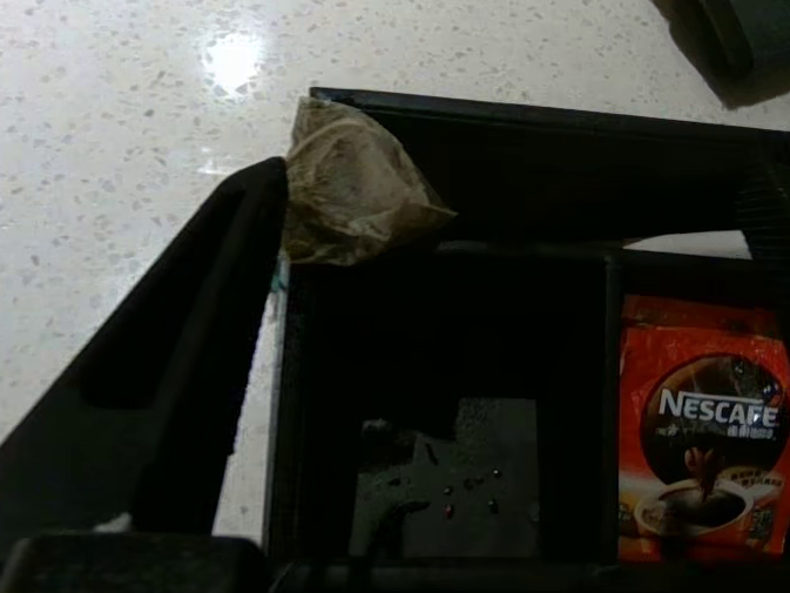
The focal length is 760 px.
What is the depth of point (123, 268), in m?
0.261
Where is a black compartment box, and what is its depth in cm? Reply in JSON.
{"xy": [595, 139], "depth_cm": 20.1}
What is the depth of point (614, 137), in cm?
20.0
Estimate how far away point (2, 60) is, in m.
0.286
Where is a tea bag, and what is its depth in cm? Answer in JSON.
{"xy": [348, 187], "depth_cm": 16.8}
